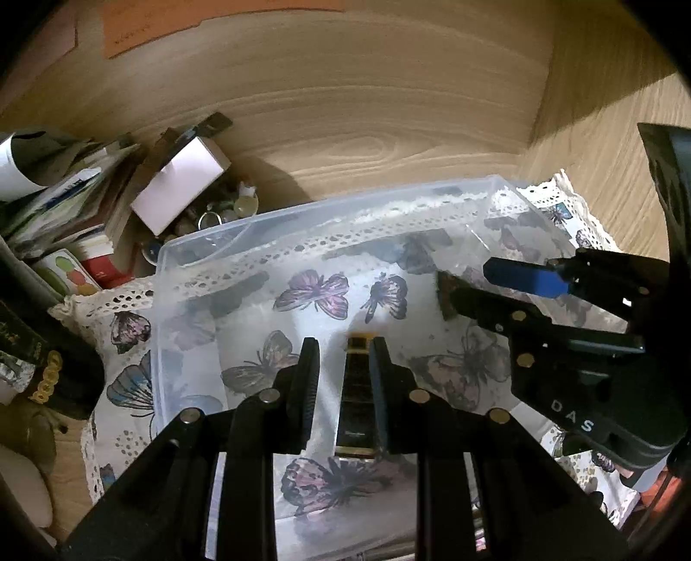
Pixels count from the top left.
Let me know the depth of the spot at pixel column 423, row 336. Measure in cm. 17.7 cm.
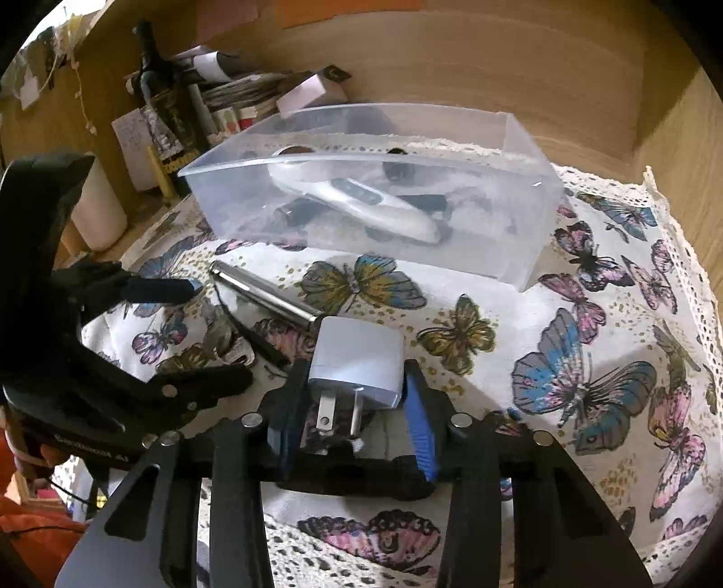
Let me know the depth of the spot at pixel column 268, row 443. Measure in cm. 7.0 cm.
